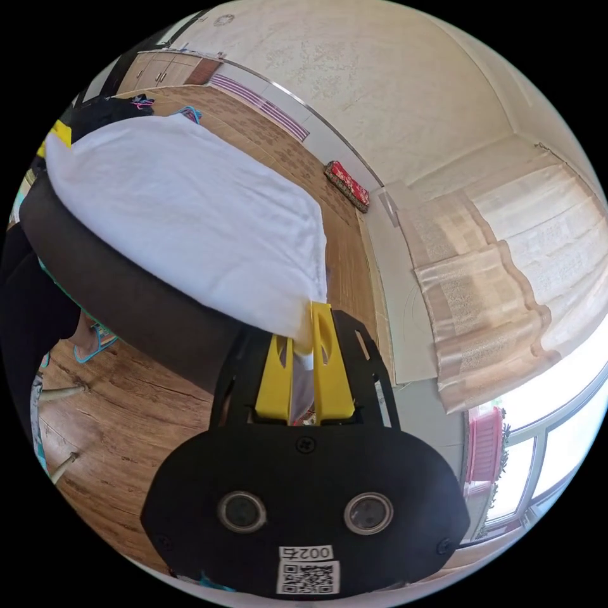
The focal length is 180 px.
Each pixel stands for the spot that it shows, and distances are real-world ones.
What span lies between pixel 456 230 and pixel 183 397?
71.95 inches

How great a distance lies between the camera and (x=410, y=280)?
0.995m

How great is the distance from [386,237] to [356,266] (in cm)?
61.8

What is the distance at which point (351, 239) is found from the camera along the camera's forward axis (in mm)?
1049

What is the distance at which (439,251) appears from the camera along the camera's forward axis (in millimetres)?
921

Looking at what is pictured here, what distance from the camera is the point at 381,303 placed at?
0.996m

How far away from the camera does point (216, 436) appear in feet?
0.145

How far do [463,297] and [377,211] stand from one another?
1.178 m

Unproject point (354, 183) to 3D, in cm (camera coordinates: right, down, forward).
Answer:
(49.9, -128.3, 153.5)

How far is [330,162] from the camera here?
1449 mm

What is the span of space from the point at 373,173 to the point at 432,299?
1.595m

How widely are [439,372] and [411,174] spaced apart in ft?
6.819

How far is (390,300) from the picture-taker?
3.391ft

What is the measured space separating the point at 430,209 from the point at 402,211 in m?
0.255

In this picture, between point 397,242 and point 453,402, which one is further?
point 397,242

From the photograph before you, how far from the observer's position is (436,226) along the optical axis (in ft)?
3.318

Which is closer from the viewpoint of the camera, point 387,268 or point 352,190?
point 387,268

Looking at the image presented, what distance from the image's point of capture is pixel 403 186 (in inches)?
58.53

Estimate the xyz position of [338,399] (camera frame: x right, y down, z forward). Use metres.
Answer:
(0.013, 0.036, 0.064)

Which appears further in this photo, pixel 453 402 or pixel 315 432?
pixel 453 402

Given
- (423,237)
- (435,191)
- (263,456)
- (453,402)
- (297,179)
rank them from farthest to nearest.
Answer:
(435,191)
(423,237)
(297,179)
(453,402)
(263,456)

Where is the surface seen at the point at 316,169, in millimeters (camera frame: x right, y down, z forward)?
(88, -1182, 1251)

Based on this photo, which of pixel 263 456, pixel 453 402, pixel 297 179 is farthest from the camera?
pixel 297 179
